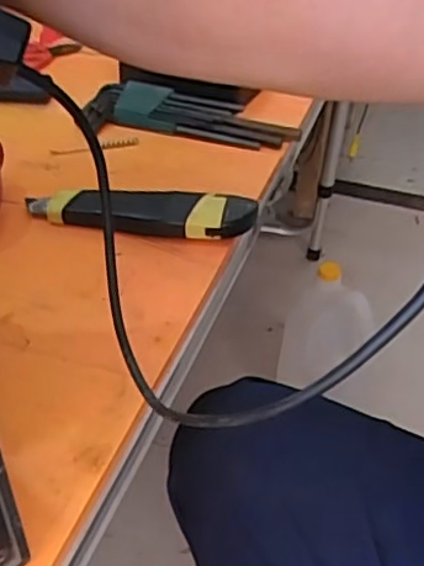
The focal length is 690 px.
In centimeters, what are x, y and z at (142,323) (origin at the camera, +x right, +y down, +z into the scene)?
(-4.3, 2.7, 41.7)

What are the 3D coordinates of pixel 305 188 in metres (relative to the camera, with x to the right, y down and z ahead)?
(0.164, -0.163, 1.335)

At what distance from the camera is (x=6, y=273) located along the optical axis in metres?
0.447

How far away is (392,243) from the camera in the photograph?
1.357 meters

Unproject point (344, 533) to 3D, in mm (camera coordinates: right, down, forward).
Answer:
(74, 143, 384)

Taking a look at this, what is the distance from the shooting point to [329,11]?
0.255m

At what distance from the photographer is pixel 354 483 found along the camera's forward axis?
0.408 m

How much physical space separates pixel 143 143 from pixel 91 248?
14.2 centimetres

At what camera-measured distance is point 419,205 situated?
1.416 metres

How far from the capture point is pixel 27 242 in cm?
47.9

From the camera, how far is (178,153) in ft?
1.896

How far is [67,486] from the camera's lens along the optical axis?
322 millimetres

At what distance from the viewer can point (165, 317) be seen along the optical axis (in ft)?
1.381
